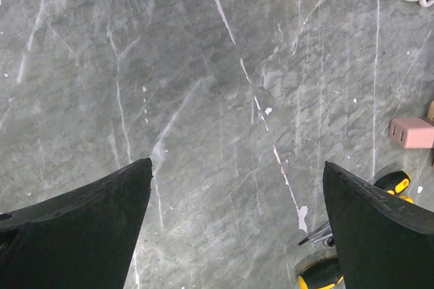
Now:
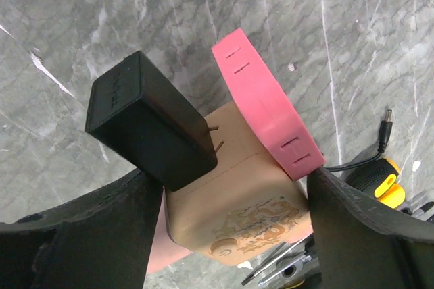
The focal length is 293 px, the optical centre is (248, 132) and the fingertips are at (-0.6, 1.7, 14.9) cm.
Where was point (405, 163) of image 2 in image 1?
[413, 183]
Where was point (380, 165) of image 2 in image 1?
[399, 173]
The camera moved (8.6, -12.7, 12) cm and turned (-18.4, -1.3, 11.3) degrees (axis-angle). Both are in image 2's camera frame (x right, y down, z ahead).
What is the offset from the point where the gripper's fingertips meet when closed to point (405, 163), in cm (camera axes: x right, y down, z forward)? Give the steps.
In image 1: (413, 183)
Lens distortion: small
Without the rotation = (413, 183) rotated by (18.4, 1.3, -11.3) degrees = (422, 54)
Parallax in y = 54 - 163 = -109 px
Pixels from centre = 54 - 132 = -78 px
Depth = (focal length * move down - pixels from centre * move ahead) / parallax = (293 * (-12.7) - (-78) * 12) / (-109) = (-3721.1 - (-936)) / (-109) = -2785.1 / (-109) = 25.6 cm
Right of the camera = (x - centre x) * depth / focal length = (405 - 248) * 25.6 / 293 = 13.7 cm
Down from the camera = (y - centre y) * depth / focal length = (163 - 132) * 25.6 / 293 = 2.7 cm
Offset = (right, down, depth) - fingertips = (13.7, 2.7, 25.6) - (-0.6, 1.7, 14.9) = (14.3, 1.0, 10.7) cm
Between the fingers? no
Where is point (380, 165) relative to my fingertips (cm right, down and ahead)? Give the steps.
In image 1: (399, 173)
Lens distortion: small
Without the rotation = (399, 173) rotated by (18.4, 1.3, -11.3) degrees = (407, 46)
Parallax in y = 46 - 165 = -119 px
Pixels from centre = 46 - 132 = -86 px
Depth = (focal length * move down - pixels from centre * move ahead) / parallax = (293 * (-12.7) - (-86) * 12) / (-119) = (-3721.1 - (-1032)) / (-119) = -2689.1 / (-119) = 22.6 cm
Right of the camera = (x - centre x) * depth / focal length = (380 - 248) * 22.6 / 293 = 10.2 cm
Down from the camera = (y - centre y) * depth / focal length = (165 - 132) * 22.6 / 293 = 2.5 cm
Offset = (right, down, depth) - fingertips = (10.2, 2.5, 22.6) - (-0.6, 1.7, 14.9) = (10.8, 0.8, 7.7) cm
Between the fingers? no
